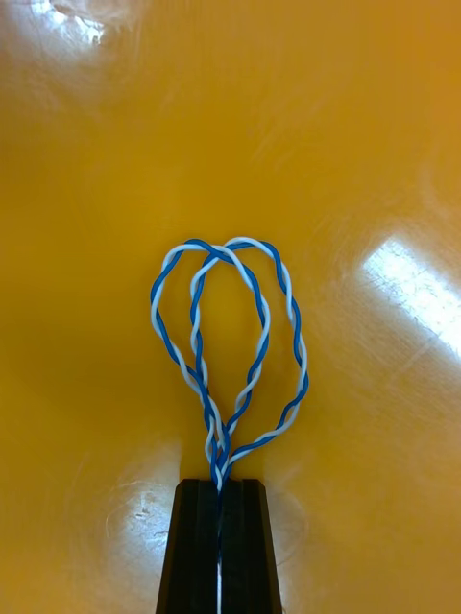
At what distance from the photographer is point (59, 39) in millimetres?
73

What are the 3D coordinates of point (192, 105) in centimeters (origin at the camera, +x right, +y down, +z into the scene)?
(-0.6, -4.1, 7.6)

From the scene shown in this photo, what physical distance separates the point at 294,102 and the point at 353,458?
0.086 m

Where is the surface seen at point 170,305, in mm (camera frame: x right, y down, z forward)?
(-12, 0, 87)

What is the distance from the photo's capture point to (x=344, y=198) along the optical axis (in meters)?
0.081

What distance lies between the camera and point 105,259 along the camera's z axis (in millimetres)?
84

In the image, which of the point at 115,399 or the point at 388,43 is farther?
the point at 115,399

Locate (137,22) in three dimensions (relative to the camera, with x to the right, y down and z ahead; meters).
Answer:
(-0.016, -0.055, 0.072)

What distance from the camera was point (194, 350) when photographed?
9.0 cm

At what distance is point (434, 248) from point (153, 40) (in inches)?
2.87

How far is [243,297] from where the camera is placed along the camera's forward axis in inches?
3.43

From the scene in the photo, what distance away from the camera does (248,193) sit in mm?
81

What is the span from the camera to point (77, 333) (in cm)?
8.9

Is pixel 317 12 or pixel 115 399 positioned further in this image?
pixel 115 399

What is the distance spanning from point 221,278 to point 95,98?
0.147ft

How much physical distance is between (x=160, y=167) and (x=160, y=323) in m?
0.034

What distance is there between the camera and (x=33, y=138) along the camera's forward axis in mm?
77

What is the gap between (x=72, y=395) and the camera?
0.093 metres

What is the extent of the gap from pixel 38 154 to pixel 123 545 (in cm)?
10.3
